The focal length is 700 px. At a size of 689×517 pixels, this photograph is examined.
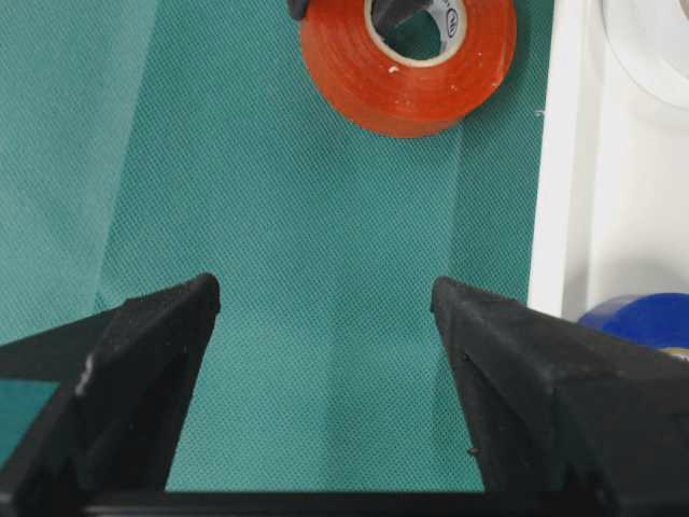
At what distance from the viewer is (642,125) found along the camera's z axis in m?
0.271

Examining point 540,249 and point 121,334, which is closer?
point 121,334

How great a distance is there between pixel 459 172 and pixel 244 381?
10.7cm

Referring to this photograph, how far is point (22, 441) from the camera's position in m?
0.078

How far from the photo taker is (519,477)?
114 millimetres

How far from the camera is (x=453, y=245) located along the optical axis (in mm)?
251

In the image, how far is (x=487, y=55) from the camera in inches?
9.40

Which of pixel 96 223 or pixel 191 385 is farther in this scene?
pixel 96 223

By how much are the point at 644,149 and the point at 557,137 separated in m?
0.071

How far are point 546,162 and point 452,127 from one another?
4.9 centimetres

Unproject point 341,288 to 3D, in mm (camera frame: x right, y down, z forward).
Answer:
(0, 7, 241)

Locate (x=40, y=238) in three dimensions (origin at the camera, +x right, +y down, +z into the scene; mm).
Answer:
(-96, -10, 224)

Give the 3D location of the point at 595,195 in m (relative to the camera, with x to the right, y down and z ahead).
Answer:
(0.096, -0.028, 0.264)

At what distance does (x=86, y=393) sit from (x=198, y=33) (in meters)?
0.181

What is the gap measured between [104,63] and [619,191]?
0.629 ft

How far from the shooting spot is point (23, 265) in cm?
22.2

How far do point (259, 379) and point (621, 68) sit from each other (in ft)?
0.597

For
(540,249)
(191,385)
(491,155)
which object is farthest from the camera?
(491,155)

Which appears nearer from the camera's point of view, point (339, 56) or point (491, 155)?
point (339, 56)

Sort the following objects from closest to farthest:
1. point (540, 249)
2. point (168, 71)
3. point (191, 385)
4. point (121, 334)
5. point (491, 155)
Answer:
point (121, 334) < point (191, 385) < point (540, 249) < point (168, 71) < point (491, 155)

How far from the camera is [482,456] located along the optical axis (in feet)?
0.423

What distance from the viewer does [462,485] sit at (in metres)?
0.242

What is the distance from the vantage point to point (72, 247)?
0.225 meters
